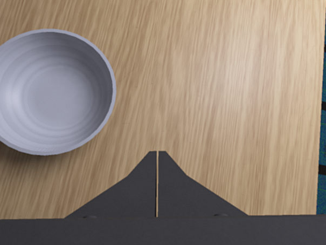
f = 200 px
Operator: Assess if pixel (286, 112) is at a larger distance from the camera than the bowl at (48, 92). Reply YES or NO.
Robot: YES
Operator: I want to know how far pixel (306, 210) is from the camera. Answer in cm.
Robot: Around 23 cm.
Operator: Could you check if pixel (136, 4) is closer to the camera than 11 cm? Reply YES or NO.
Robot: NO
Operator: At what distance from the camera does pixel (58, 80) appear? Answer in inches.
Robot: It's about 8 in away.
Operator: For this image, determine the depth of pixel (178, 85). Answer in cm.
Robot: Pixel (178, 85) sits about 23 cm away.
